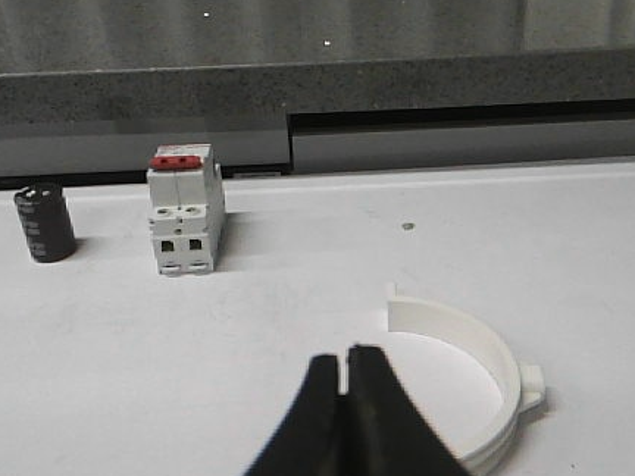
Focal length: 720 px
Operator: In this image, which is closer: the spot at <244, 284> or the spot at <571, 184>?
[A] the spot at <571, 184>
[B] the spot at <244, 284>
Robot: B
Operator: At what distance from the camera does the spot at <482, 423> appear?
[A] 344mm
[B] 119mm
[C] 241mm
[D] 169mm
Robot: A
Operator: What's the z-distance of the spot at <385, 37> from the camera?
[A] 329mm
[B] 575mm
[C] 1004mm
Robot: B
